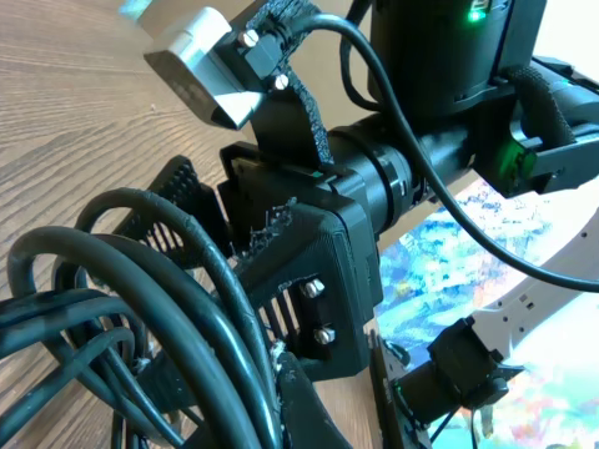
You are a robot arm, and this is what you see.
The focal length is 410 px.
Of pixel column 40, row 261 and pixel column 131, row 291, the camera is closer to pixel column 131, row 291.
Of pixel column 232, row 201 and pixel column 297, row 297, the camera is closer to pixel column 297, row 297.
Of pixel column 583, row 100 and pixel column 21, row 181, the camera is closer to pixel column 583, row 100.
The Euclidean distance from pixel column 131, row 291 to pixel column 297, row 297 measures 3.1 inches.
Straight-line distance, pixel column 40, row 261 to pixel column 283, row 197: 8.0 inches.
